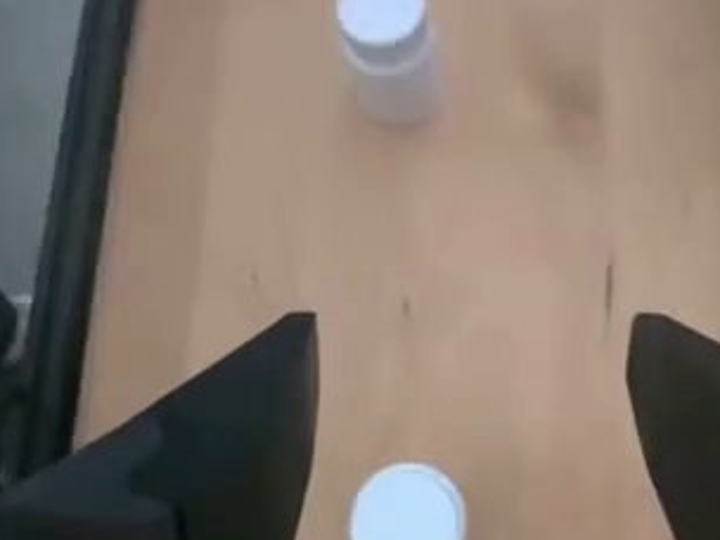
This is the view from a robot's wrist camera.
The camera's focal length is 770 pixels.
point <304, 420> distance to camera - 10.1 cm
lens-to-point <48, 422> distance - 32.7 cm
straight-line distance point <612, 301> to point <342, 202> - 12.4 cm
distance point <48, 422> to point <422, 365> - 15.7 cm
